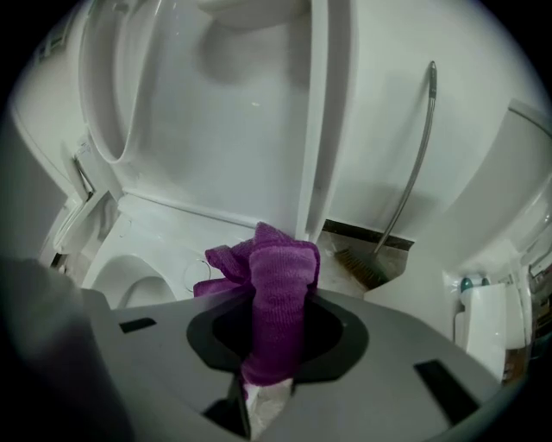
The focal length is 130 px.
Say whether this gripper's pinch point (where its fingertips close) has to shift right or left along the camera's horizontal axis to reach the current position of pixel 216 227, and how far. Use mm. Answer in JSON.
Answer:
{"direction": "left", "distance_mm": 56}

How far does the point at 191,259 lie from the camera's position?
0.115m

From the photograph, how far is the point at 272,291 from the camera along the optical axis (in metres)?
0.079

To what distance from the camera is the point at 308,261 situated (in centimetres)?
9.2

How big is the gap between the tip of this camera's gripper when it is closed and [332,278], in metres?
0.546

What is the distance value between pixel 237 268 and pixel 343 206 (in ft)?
1.835

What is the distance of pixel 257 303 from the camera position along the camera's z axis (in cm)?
8.0

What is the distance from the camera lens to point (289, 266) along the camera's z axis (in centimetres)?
8.5

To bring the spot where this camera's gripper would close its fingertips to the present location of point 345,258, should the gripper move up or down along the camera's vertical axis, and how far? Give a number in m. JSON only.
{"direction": "down", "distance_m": 0.121}

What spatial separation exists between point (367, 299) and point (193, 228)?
0.640 meters

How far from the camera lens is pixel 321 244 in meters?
0.649

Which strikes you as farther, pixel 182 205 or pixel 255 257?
pixel 182 205

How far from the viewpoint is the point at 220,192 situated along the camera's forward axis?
123mm

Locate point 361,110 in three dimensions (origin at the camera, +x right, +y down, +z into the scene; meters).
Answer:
(0.238, -0.318, 0.269)

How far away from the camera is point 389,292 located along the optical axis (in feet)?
1.024

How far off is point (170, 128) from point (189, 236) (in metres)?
0.134

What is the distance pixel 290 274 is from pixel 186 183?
14.1cm

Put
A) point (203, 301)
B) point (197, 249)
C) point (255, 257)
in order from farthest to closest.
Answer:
point (197, 249), point (255, 257), point (203, 301)

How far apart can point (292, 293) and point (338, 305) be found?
0.097 feet

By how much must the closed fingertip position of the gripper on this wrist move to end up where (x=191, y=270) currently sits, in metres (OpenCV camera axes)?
(-0.081, -0.004, 0.006)

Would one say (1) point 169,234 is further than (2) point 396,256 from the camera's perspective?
No

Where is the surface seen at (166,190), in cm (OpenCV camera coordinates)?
(-13.4, -3.8, 12.6)

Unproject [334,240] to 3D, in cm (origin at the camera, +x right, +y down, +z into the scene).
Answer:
(29.4, 9.9, 65.9)

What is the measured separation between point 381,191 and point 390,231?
0.245 meters

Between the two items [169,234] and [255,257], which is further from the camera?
[169,234]

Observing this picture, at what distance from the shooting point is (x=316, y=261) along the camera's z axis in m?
0.097

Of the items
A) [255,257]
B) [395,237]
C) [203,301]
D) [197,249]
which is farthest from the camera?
[395,237]
